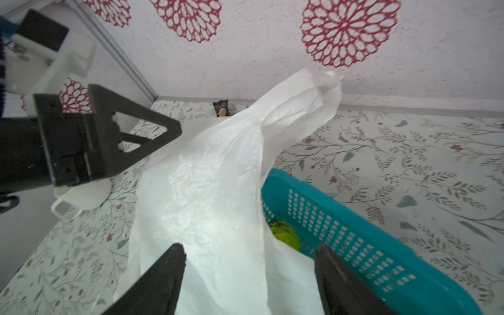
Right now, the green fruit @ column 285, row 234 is 197 mm from the gripper tips.
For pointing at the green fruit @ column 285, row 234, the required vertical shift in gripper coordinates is down.
